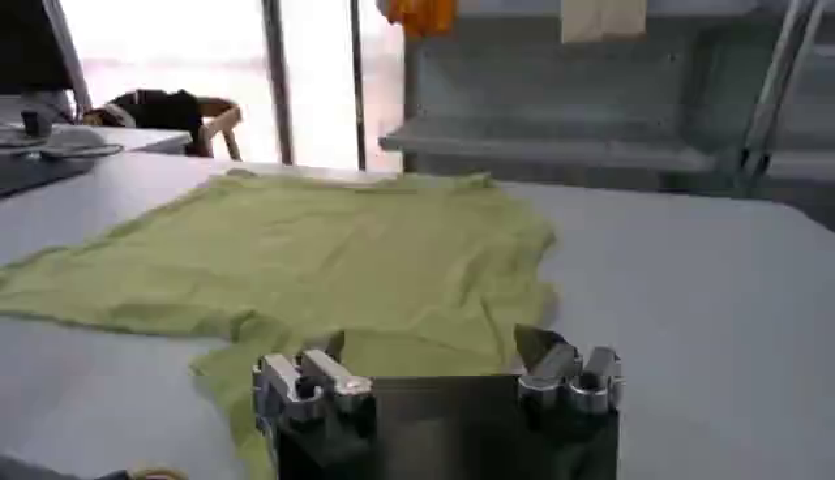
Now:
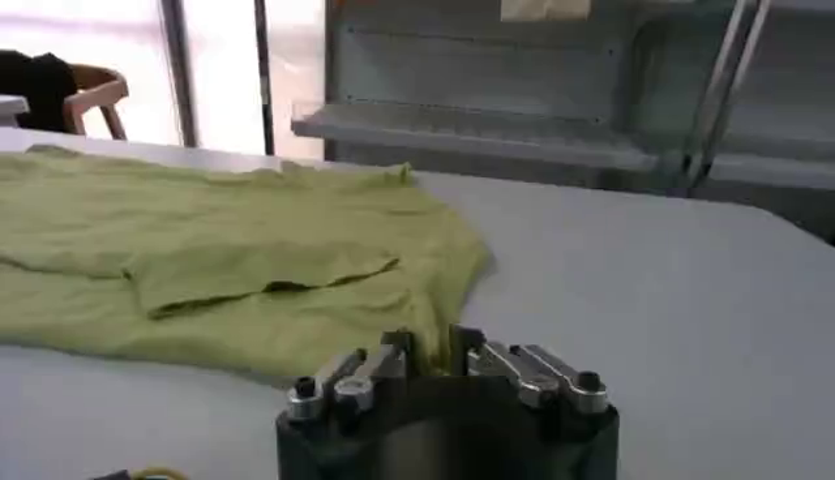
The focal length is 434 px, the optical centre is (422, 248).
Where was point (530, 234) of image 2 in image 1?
[581, 225]
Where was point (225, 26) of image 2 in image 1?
[318, 57]
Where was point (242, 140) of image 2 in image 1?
[331, 154]
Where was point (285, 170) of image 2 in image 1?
[396, 182]
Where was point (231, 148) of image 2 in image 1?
[322, 161]
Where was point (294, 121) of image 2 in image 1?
[380, 138]
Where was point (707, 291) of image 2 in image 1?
[712, 262]
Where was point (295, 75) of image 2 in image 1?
[381, 97]
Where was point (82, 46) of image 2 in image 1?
[205, 82]
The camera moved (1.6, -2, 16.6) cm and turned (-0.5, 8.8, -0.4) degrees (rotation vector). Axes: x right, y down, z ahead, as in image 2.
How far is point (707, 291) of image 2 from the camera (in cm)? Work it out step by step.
Match in image 1: (712, 262)
Lens distortion: small
Without the rotation = (712, 262) rotated by (0.5, -8.8, 0.4) degrees = (624, 259)
Shift in x = 624 - 707 = -83 px
Pixels from centre = 624 - 422 = 202 px
Depth = (focal length * move right - pixels from centre * move ahead) / shift = (434 * 1.6 - 202 * 16.6) / (-83) = (694.4 - 3353.2) / (-83) = -2658.8 / (-83) = 32.0 cm
